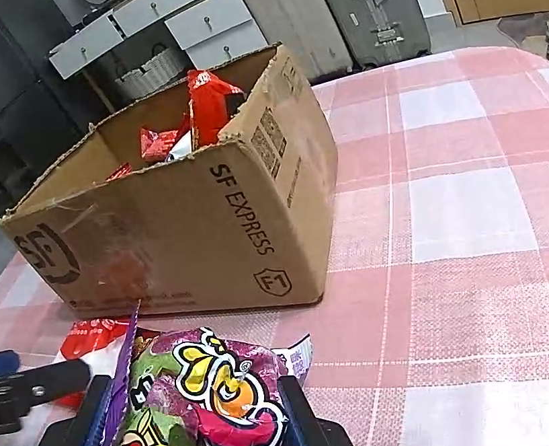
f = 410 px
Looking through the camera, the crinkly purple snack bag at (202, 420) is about 9 cm away.
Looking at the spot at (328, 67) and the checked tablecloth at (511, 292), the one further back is the spot at (328, 67).
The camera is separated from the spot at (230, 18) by 162 cm.
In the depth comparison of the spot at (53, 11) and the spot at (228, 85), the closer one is the spot at (228, 85).
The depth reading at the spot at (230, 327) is 23 cm.
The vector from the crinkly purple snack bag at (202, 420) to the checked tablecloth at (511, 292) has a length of 16 cm.
